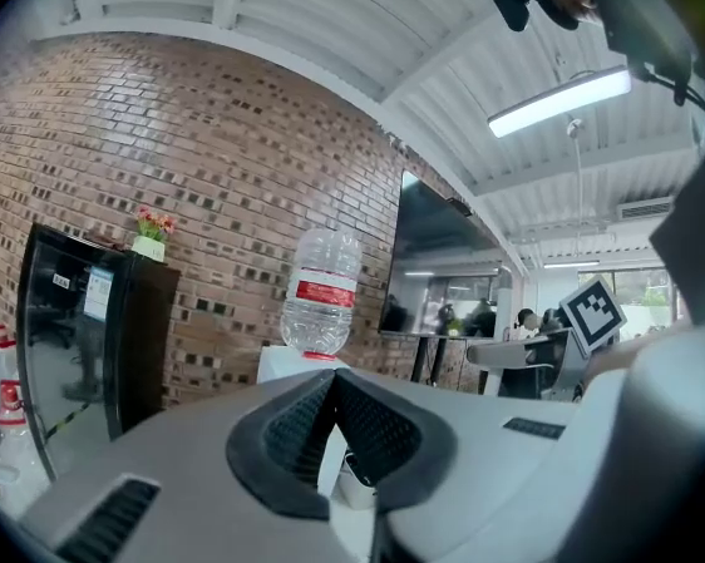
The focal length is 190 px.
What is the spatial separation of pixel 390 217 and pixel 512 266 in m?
3.623

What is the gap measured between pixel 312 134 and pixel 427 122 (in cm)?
138.7

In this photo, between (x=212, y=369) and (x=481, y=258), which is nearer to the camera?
(x=212, y=369)

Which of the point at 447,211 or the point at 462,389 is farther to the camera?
the point at 462,389

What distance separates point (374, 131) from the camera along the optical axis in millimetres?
1218

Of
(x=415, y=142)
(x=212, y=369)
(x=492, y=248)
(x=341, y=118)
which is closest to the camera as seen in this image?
(x=212, y=369)

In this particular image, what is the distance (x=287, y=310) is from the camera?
61.3 centimetres

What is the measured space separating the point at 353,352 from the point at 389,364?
34.0 centimetres

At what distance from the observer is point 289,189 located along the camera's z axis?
875 millimetres

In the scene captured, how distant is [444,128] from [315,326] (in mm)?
2272

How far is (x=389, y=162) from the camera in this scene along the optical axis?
4.238ft

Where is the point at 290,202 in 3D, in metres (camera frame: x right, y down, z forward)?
(-0.312, -0.401, 0.880)

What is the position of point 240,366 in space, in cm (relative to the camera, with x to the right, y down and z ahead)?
(-50.6, 40.0, 75.0)

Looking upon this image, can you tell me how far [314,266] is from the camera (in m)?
0.599

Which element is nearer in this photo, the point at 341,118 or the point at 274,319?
the point at 274,319

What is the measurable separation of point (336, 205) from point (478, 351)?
1010 millimetres

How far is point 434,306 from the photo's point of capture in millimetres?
875

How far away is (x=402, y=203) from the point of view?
762 mm

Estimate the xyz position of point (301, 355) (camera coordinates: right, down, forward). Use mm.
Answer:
(-169, 253, 609)

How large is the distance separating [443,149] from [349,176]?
1.588m

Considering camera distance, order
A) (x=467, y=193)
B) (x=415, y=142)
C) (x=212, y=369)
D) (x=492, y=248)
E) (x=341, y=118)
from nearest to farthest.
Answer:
(x=212, y=369), (x=341, y=118), (x=492, y=248), (x=415, y=142), (x=467, y=193)

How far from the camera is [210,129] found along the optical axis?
622 millimetres

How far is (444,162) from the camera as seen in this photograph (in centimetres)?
201.7
